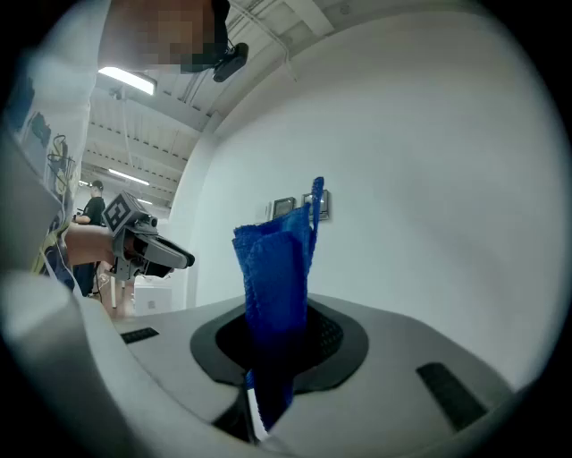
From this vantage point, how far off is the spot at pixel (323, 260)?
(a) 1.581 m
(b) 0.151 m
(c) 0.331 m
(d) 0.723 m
(c)
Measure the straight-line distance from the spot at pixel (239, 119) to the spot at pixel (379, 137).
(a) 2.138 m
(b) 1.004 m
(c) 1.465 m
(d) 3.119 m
(c)
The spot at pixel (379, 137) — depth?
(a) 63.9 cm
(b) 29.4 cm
(b)
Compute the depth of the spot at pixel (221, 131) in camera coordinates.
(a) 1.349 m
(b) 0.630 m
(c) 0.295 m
(a)
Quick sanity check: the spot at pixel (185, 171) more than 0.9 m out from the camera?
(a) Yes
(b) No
(a)
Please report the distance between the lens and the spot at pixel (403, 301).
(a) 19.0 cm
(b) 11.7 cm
(a)
